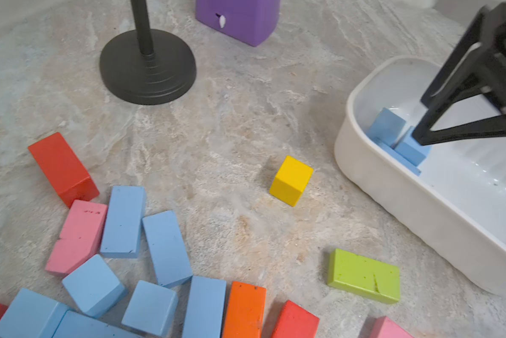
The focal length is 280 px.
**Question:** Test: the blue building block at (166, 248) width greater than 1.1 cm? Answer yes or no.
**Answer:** yes

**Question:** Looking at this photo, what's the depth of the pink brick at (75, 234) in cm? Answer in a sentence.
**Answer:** Its depth is about 22.9 cm.

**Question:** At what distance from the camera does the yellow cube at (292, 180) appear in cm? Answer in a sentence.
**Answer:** It's roughly 26.3 cm from the lens.

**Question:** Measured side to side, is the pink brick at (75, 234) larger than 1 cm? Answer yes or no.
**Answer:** yes

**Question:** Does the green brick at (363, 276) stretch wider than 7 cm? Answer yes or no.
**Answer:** no

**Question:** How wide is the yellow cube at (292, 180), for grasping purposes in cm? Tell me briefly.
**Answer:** 2.9 cm, roughly.

